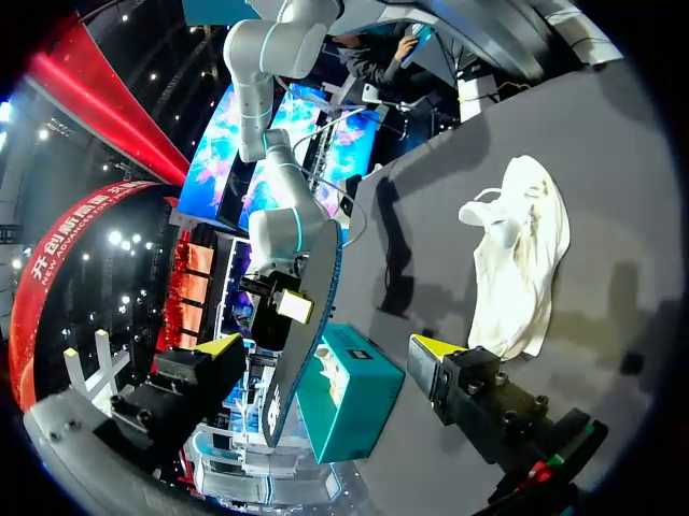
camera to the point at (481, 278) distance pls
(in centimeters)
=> The depth is 23.6 centimeters.
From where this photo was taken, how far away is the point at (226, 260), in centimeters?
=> Approximately 558.2 centimeters.
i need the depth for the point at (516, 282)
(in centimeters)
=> Somewhere near 19.8 centimeters.
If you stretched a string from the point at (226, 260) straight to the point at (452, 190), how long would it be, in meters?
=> Around 6.063 meters, point to point.
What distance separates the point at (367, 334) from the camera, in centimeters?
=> I'd say 65.7 centimeters.
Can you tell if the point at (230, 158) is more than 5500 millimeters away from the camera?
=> No.
